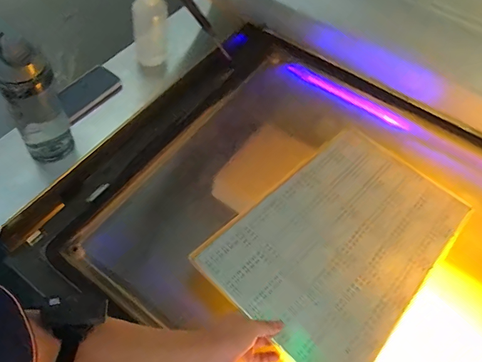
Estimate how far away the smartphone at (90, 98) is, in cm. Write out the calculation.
Edges: (64, 111), (115, 74)
True size across the view ≈ 13.1 cm
Size in the image = √((115 - 64)² + (111 - 74)²) = 63 px
Focal length ≈ 380 px
Distance = focal length × true size / size in the image = 380 × 13.1 / 63 = 79.0 cm
